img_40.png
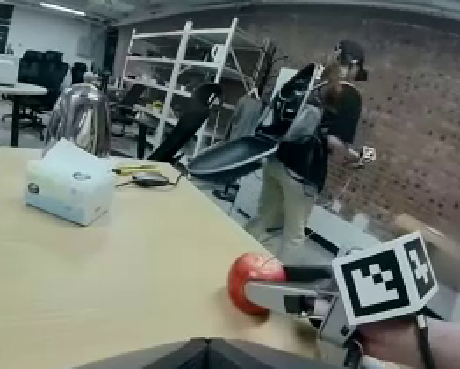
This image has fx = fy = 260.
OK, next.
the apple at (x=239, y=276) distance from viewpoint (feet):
1.1
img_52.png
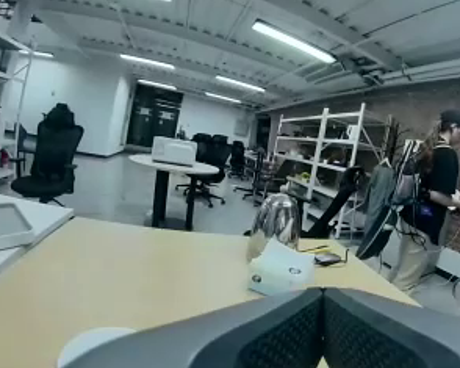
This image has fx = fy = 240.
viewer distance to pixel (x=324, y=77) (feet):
11.9
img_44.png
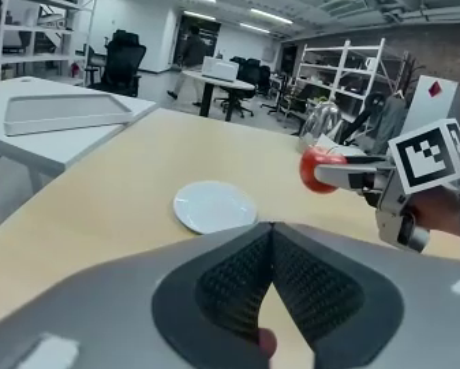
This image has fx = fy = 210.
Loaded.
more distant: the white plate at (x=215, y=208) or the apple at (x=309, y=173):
white plate
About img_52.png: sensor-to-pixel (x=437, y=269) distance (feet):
6.4
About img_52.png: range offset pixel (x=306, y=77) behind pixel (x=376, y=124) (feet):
3.4
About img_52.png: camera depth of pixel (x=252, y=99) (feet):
17.9
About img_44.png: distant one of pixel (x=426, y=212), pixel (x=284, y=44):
pixel (x=284, y=44)
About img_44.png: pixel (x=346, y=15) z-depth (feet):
8.7
